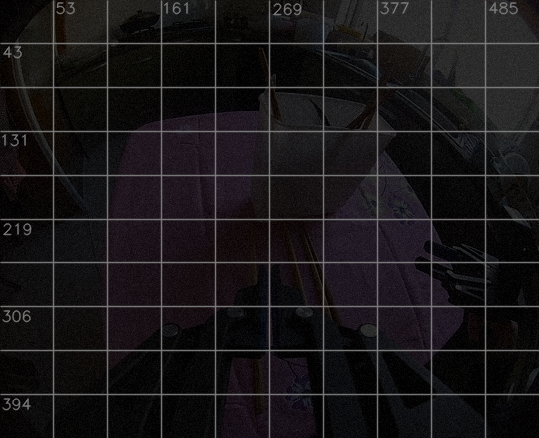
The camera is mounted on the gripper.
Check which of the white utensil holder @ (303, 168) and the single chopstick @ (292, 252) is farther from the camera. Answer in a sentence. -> Checking the white utensil holder @ (303, 168) against the single chopstick @ (292, 252), the farther from the camera turns out to be the single chopstick.
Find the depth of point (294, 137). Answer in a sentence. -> The image puts point (294, 137) at a depth of 0.155 meters.
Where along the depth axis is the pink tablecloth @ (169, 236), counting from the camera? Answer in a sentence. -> The pink tablecloth @ (169, 236) lies at roughly 0.249 meters from the camera.
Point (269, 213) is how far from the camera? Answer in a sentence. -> From where the picture was taken, point (269, 213) is about 0.258 meters away.
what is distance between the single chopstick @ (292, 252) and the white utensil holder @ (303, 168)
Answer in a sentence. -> The segment joining the single chopstick @ (292, 252) and the white utensil holder @ (303, 168) has a length of 0.113 meters.
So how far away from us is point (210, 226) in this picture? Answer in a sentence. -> Point (210, 226) is at a depth of 0.266 meters.
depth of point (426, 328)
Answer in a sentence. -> Point (426, 328) sits 0.224 meters from the camera.
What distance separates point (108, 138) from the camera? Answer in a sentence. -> The depth of point (108, 138) is 1.207 meters.
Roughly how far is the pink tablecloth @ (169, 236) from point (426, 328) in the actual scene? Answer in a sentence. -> In the real scene, the pink tablecloth @ (169, 236) and point (426, 328) are separated by 0.410 meters, point to point.
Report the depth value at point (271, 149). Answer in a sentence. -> As far as I can tell, point (271, 149) is 0.172 meters from the camera.
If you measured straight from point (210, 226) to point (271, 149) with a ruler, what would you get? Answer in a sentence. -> The vector from point (210, 226) to point (271, 149) has a length of 0.141 meters.
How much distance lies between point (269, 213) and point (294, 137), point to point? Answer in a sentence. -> The real-world distance between point (269, 213) and point (294, 137) is approximately 0.120 meters.
